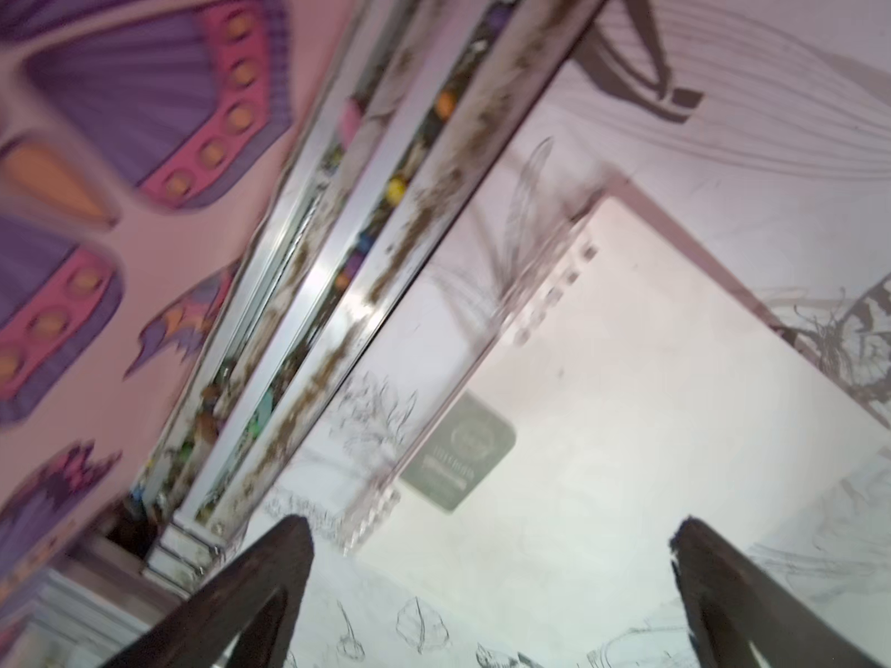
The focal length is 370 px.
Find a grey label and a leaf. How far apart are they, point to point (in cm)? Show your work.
Grey label: at (473, 437), depth ≈ 16.3 cm
Leaf: at (421, 627), depth ≈ 22.9 cm
Difference across the image ≈ 13.3 cm
Depth difference = 22.9 - 16.3 = 6.6 cm
Total distance = √(difference across the image² + depth difference²) = √(13.3² + 6.6²) = 14.8 cm
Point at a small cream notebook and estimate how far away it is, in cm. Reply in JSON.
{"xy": [666, 413], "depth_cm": 15.2}
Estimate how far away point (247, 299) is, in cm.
21.7
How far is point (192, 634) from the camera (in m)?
0.061
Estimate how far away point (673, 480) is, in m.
0.165
